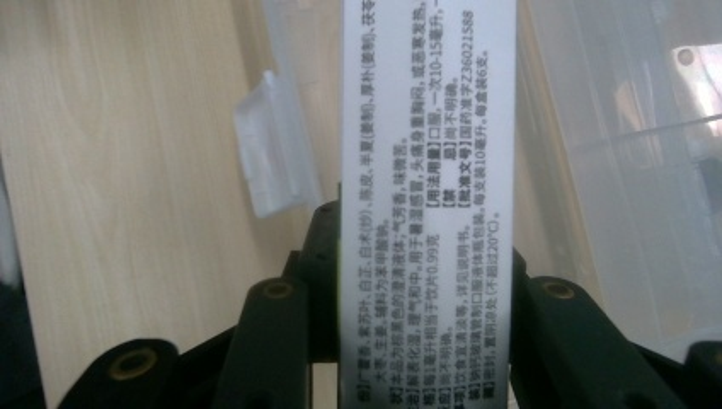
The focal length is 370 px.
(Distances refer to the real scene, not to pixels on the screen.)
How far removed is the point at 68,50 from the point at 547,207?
1.238 ft

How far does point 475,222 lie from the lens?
6.7 cm

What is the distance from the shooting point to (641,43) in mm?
297

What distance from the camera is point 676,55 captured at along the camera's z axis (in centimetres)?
29.8

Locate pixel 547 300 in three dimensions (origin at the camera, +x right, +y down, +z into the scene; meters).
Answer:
(0.035, 0.018, 0.070)

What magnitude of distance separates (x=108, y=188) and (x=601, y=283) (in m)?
0.381

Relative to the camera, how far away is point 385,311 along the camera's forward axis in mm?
67

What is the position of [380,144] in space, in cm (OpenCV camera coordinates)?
(0.4, -1.0, 6.5)

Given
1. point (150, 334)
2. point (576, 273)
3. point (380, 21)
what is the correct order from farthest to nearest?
point (576, 273), point (150, 334), point (380, 21)

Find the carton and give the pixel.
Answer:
(429, 171)

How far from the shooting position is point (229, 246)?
0.270 m

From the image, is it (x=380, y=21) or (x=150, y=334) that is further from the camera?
(x=150, y=334)

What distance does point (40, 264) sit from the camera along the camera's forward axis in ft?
0.853

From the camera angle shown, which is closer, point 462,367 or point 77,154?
point 462,367

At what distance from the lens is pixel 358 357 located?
0.068 meters

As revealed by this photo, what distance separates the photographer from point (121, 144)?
26.8 centimetres

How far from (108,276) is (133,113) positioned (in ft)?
0.393

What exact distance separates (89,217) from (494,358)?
0.968ft
